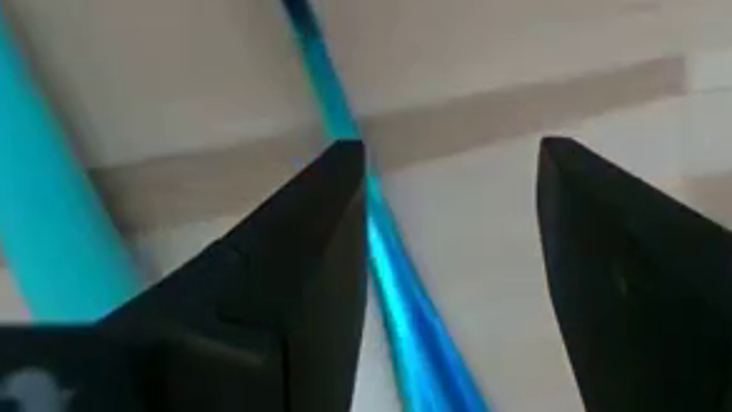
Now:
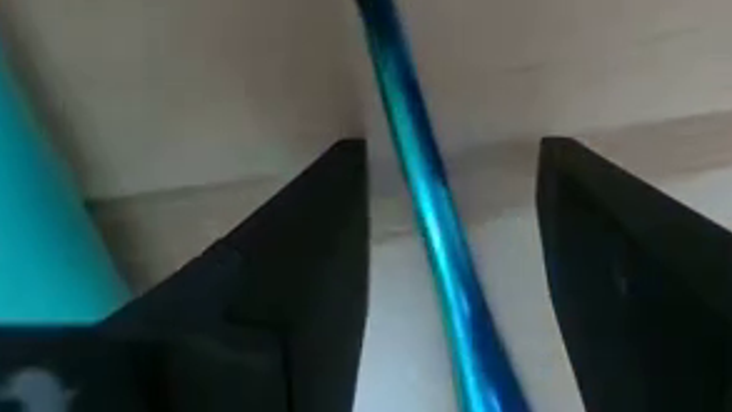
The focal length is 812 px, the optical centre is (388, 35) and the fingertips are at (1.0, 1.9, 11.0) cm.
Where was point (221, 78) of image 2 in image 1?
[187, 70]
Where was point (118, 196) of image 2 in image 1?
[114, 165]
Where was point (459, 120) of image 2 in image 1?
[367, 93]
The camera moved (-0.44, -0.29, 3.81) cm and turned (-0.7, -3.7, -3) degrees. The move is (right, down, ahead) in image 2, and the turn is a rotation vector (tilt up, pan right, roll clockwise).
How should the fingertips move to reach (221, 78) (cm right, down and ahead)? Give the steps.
Match in image 1: (187, 70)
Lens distortion: small
Without the rotation = (187, 70) rotated by (0.7, 3.7, 3) degrees = (241, 51)
Shift in y = 51 - 78 = -27 px
Pixels from centre = 51 - 35 = 16 px
Depth = (focal length * move down - pixels from centre * move ahead) / shift = (812 * (-0.29) - 16 * 3.81) / (-27) = (-235.48 - 60.96) / (-27) = -296.44 / (-27) = 11.0 cm
Right of the camera = (x - centre x) * depth / focal length = (221 - 388) * 11.0 / 812 = -2.3 cm
Down from the camera = (y - centre y) * depth / focal length = (78 - 35) * 11.0 / 812 = 0.6 cm
Offset = (right, down, depth) - fingertips = (-2.3, 0.6, 11.0) - (1.0, 1.9, 11.0) = (-3.3, -1.3, 0.0) cm
Between the fingers? maybe
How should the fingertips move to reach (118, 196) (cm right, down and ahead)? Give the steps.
Match in image 1: (114, 165)
Lens distortion: small
Without the rotation = (114, 165) rotated by (0.7, 3.7, 3) degrees = (166, 140)
Shift in y = 140 - 196 = -56 px
Pixels from centre = 140 - 35 = 105 px
Depth = (focal length * move down - pixels from centre * move ahead) / shift = (812 * (-0.29) - 105 * 3.81) / (-56) = (-235.48 - 400.05) / (-56) = -635.53 / (-56) = 11.3 cm
Right of the camera = (x - centre x) * depth / focal length = (118 - 388) * 11.3 / 812 = -3.8 cm
Down from the camera = (y - centre y) * depth / focal length = (196 - 35) * 11.3 / 812 = 2.2 cm
Offset = (right, down, depth) - fingertips = (-3.8, 2.2, 11.3) - (1.0, 1.9, 11.0) = (-4.8, 0.3, 0.3) cm
Between the fingers? maybe
